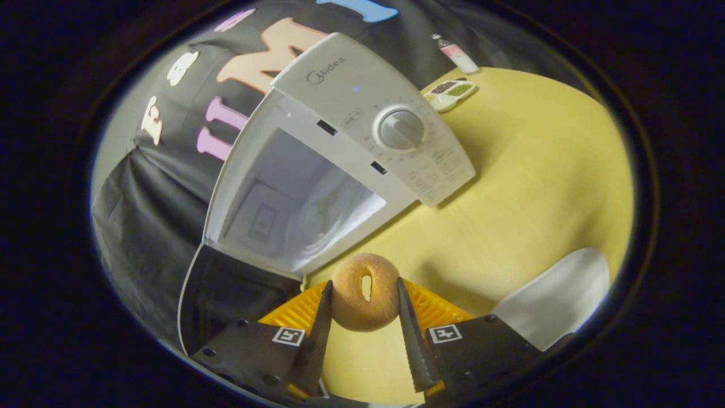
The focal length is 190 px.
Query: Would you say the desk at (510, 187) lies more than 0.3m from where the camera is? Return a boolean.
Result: false
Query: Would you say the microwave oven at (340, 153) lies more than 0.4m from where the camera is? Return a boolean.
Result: false
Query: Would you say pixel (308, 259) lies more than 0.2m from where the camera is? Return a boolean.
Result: true
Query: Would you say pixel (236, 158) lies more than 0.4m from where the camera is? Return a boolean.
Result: false
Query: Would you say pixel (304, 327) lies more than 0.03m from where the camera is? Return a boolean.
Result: true
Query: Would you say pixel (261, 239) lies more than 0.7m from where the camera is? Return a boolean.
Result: false
